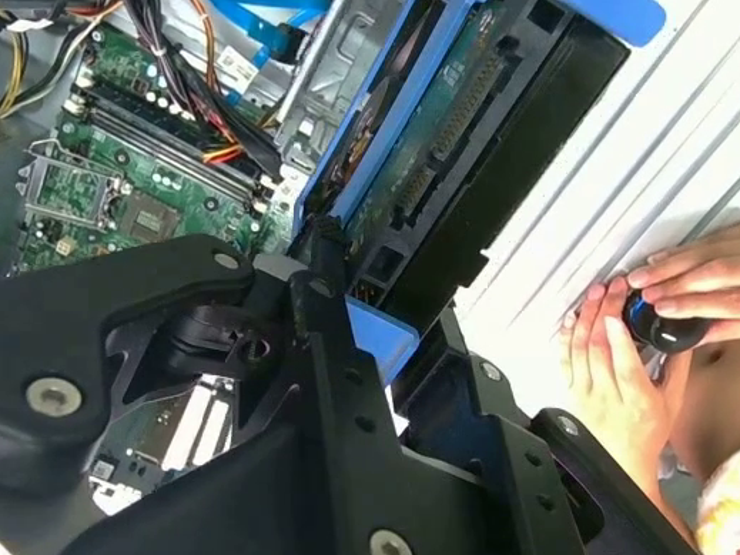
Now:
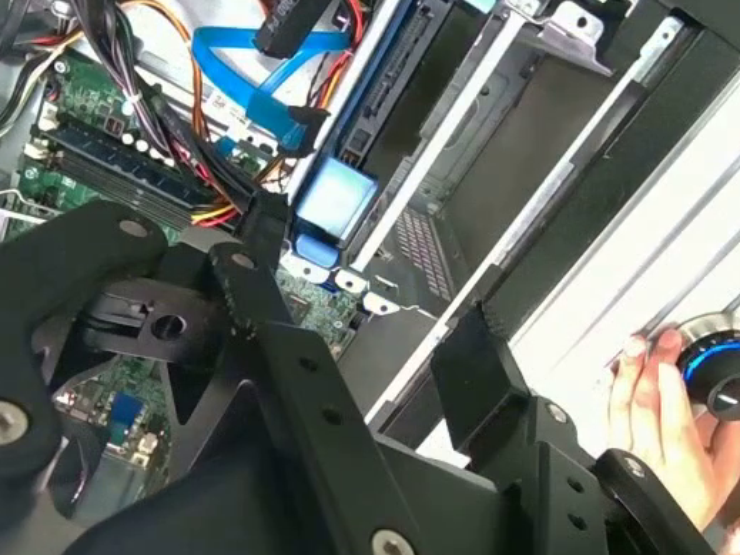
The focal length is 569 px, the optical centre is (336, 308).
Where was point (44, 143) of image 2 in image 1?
[81, 100]
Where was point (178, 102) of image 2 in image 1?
[194, 68]
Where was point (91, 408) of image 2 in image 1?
hidden
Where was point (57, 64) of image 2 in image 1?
[94, 34]
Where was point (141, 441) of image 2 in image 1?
hidden
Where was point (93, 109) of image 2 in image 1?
[122, 72]
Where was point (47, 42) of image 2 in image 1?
[88, 11]
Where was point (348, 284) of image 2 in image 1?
hidden
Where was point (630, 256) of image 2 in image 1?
[582, 210]
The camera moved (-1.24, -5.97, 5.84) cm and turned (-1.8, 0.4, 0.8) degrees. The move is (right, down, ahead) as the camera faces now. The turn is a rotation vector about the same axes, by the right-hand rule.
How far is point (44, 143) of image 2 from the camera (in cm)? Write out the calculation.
In image 1: (81, 100)
Lens distortion: small
With the camera's turn undone = (81, 100) rotated by (1.8, -0.4, -0.8) degrees = (70, 82)
Disparity in y = 82 - 143 = -61 px
Pixels from centre = 82 - 308 = -226 px
Depth = (focal length · move down - pixels from centre · move ahead) / disparity = (569 · (-5.97) - (-226) · 5.84) / (-61) = (-3396.93 - (-1319.84)) / (-61) = -2077.09 / (-61) = 34.1 cm
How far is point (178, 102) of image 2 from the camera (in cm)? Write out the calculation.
In image 1: (194, 68)
Lens distortion: small
With the camera's turn undone = (194, 68) rotated by (1.8, -0.4, -0.8) degrees = (184, 48)
Disparity in y = 48 - 102 = -54 px
Pixels from centre = 48 - 308 = -260 px
Depth = (focal length · move down - pixels from centre · move ahead) / disparity = (569 · (-5.97) - (-260) · 5.84) / (-54) = (-3396.93 - (-1518.4)) / (-54) = -1878.53 / (-54) = 34.8 cm
